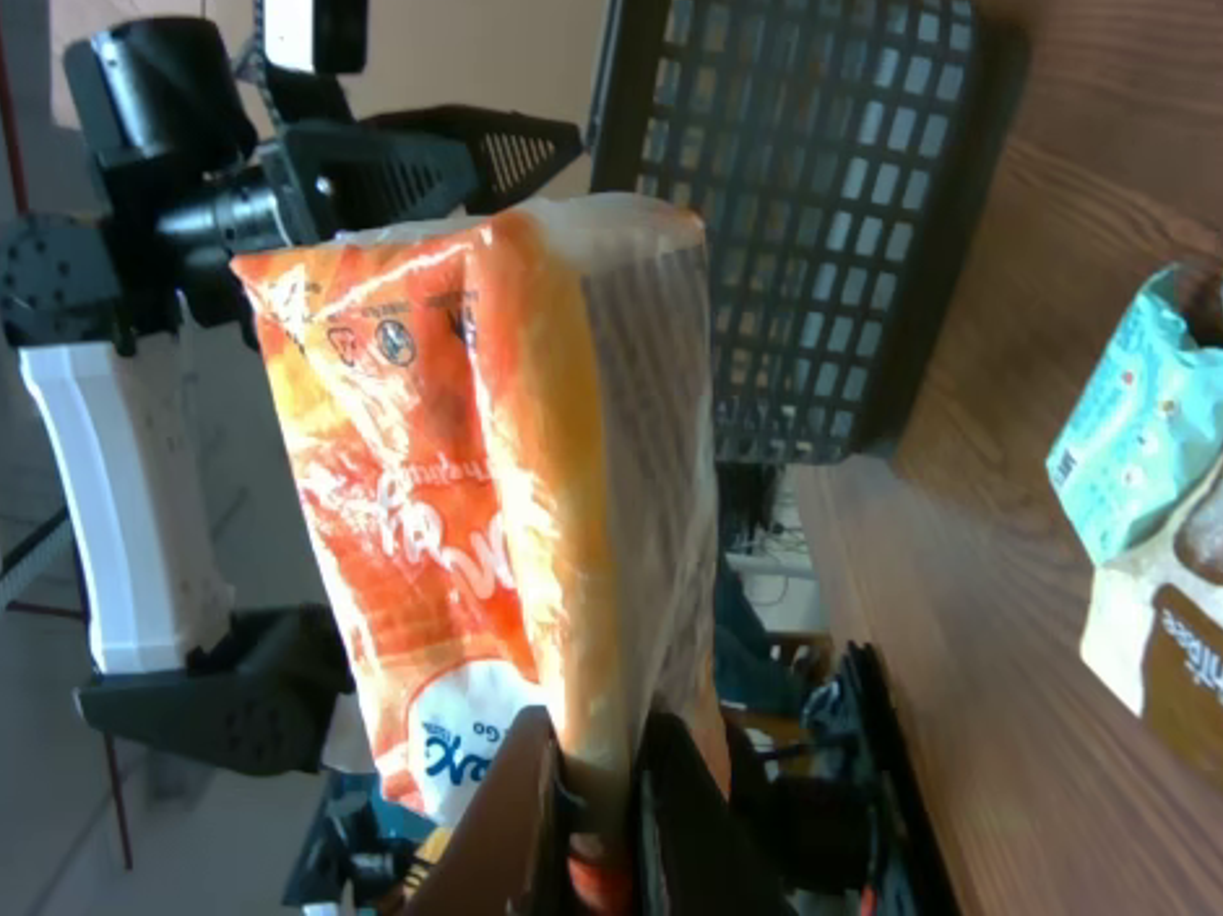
> Before I do anything, I need to know how wide the crinkled orange plastic packet at (x=485, y=344) is.
I'd estimate 2 in.
> Give me the depth of the crinkled orange plastic packet at (x=485, y=344).
Roughly 3 in.
